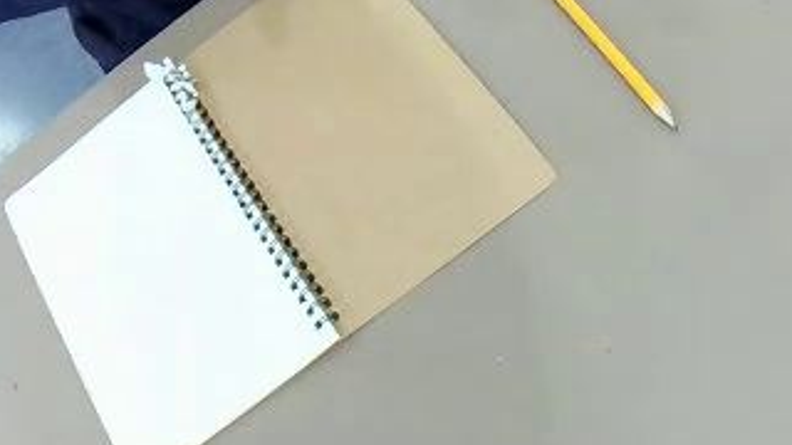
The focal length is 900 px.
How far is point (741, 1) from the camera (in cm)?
45.1
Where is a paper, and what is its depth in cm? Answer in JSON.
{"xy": [179, 320], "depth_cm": 48.3}
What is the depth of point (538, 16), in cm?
48.0
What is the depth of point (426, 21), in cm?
49.7
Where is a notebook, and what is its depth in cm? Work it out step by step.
Position in the image: (295, 174)
Edges: (63, 338), (452, 49)
Size in pixels = √((452 − 63)² + (338 − 49)²) = 485 px
True size ≈ 28.1 cm
Distance = focal length × true size ÷ size in pixels = 900 × 28.1 ÷ 485 = 52.1 cm
